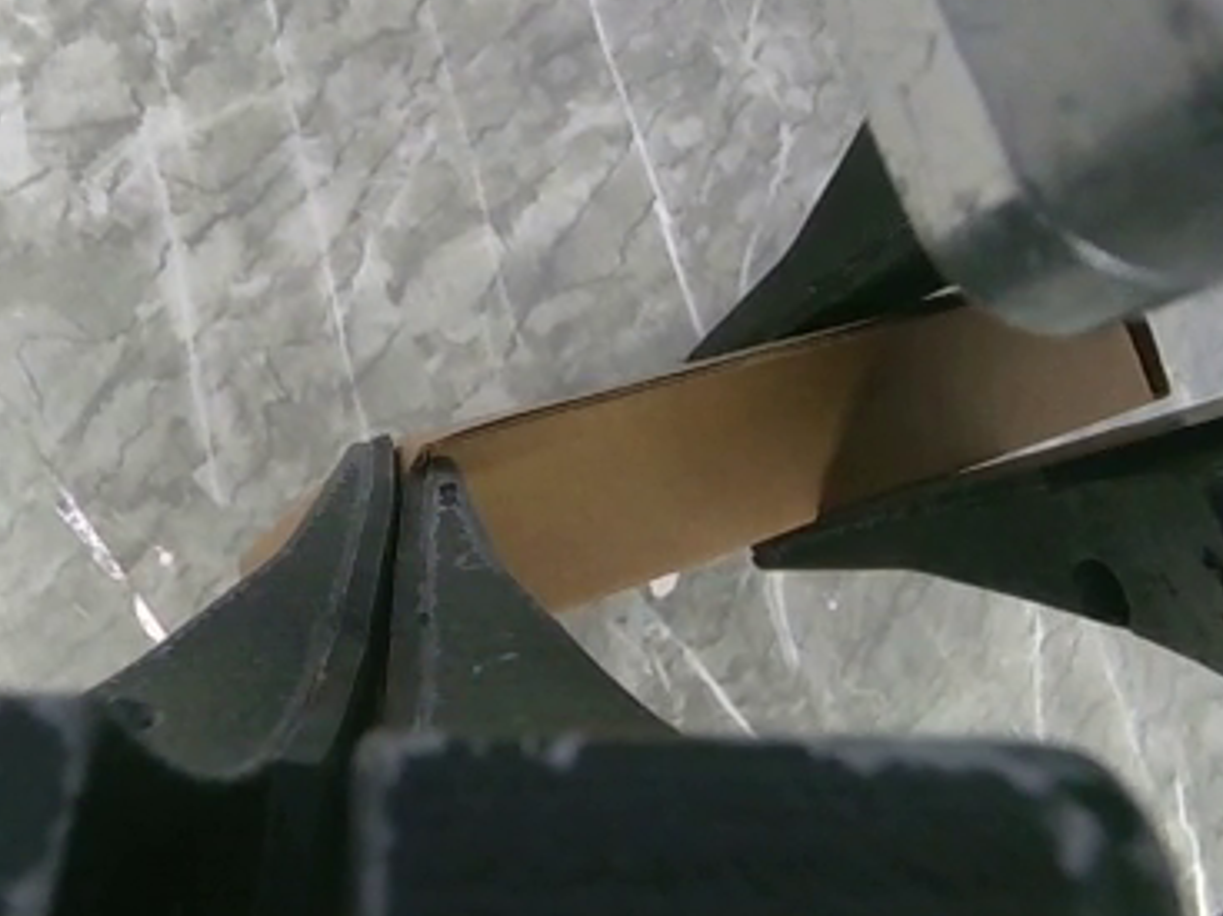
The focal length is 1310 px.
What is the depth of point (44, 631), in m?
0.218
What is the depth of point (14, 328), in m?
0.230
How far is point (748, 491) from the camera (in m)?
0.175
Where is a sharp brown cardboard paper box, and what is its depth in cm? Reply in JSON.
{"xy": [611, 487], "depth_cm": 16.6}
